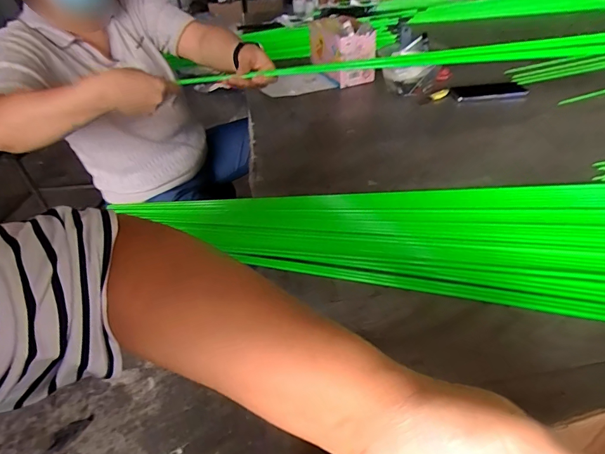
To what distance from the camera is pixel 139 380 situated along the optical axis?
1245 millimetres

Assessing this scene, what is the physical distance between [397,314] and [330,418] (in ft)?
0.853

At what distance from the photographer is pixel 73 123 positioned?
23.56 inches

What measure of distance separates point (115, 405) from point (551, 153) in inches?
52.96

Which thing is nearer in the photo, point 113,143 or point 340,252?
point 340,252

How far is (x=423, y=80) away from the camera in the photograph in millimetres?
886

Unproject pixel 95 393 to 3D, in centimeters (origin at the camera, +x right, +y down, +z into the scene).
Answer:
(-67.0, 53.8, 120.7)

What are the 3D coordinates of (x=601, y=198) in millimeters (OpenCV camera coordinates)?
(442, -42, 552)

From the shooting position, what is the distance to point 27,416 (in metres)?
1.184

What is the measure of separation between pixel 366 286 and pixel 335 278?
3.9 cm

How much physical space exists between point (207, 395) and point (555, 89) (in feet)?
4.208

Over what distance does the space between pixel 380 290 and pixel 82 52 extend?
791mm

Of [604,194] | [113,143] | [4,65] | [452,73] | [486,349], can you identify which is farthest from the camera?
[452,73]

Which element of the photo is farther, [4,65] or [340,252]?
[4,65]

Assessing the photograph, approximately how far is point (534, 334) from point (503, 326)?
3.1 centimetres

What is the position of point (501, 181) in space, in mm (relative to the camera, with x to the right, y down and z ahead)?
(328, -75, 613)

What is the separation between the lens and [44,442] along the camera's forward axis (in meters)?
1.090

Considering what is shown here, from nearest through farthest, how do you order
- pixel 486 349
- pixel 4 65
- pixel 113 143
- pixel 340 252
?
pixel 486 349
pixel 340 252
pixel 4 65
pixel 113 143

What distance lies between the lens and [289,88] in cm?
102.1

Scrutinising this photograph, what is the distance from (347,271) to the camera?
48.5 cm

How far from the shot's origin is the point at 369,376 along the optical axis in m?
0.184

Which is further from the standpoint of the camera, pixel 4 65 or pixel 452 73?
pixel 452 73

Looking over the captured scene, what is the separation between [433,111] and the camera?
85.6cm
